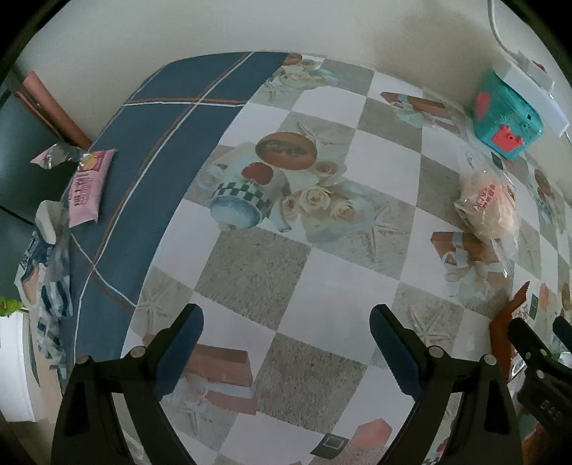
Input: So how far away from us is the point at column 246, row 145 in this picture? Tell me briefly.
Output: 18.1cm from the camera.
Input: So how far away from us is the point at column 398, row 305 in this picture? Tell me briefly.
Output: 13.3cm from the camera.
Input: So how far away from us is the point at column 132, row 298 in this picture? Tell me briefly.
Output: 15.2cm from the camera.
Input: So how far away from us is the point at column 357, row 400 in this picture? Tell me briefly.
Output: 11.7cm from the camera.
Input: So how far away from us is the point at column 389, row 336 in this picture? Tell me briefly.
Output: 8.6cm from the camera.
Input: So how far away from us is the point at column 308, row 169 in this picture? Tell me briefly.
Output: 16.8cm from the camera.
